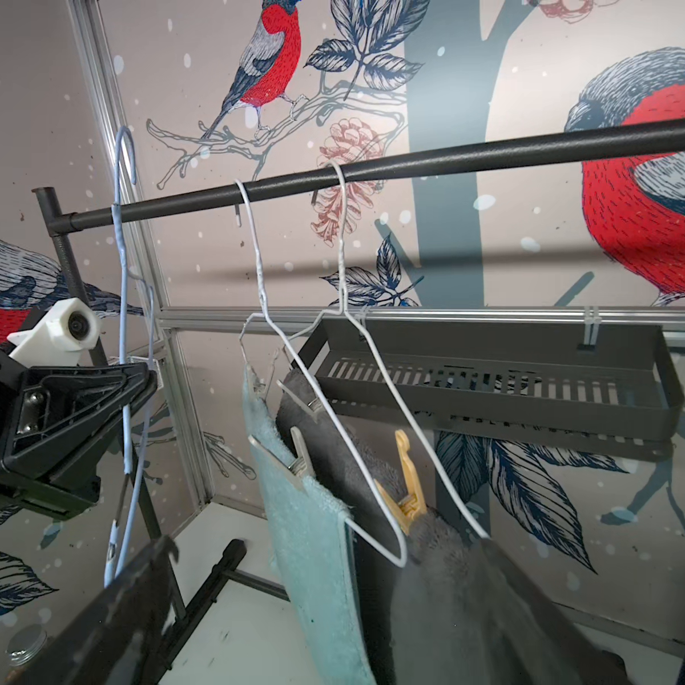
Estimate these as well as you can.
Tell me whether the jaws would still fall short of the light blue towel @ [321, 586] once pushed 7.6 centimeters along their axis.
yes

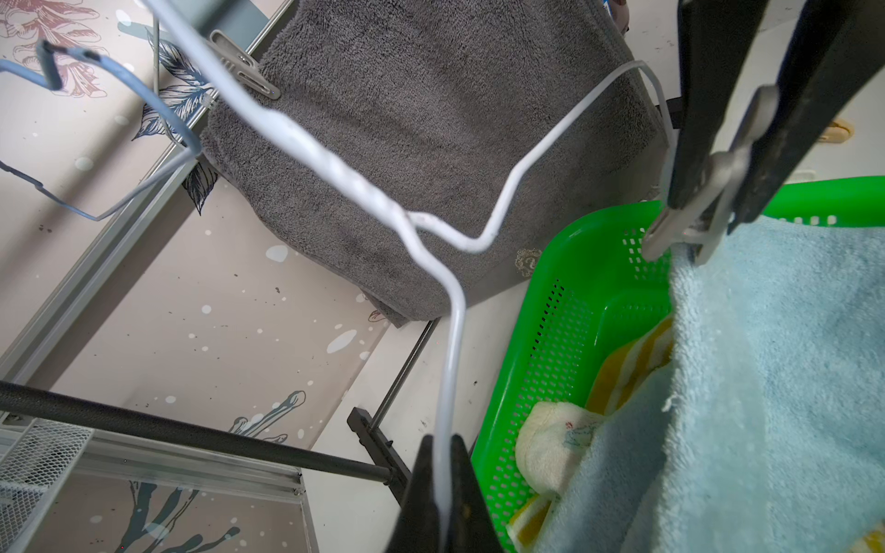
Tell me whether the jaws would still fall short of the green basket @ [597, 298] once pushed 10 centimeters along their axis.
yes

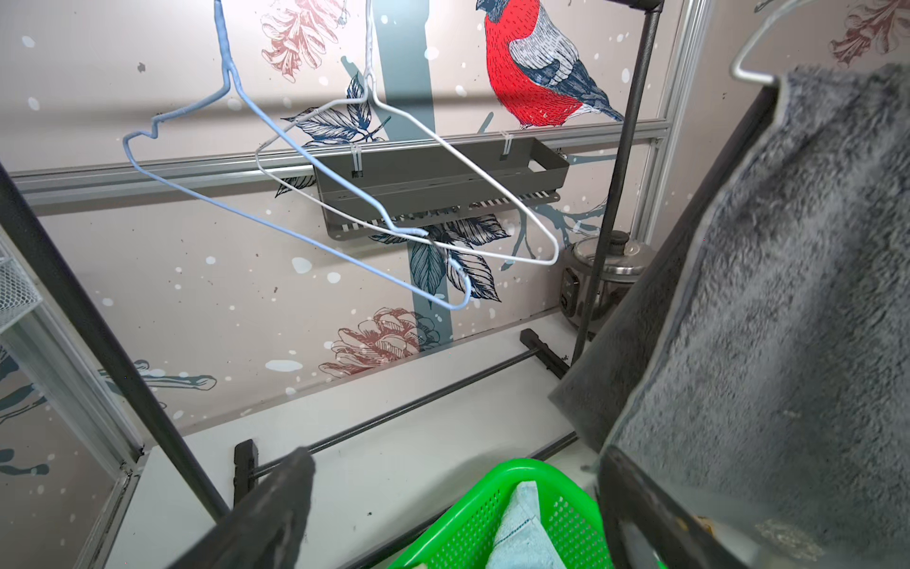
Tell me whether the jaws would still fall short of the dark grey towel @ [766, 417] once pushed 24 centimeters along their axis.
no

